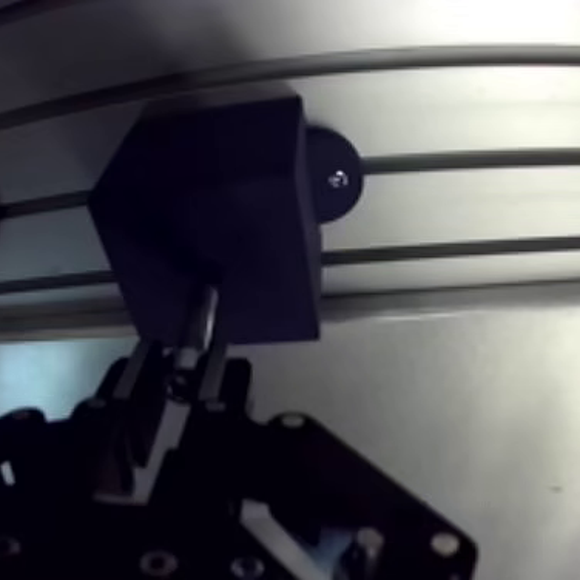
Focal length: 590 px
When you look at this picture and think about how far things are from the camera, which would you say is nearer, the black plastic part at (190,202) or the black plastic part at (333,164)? black plastic part at (190,202)
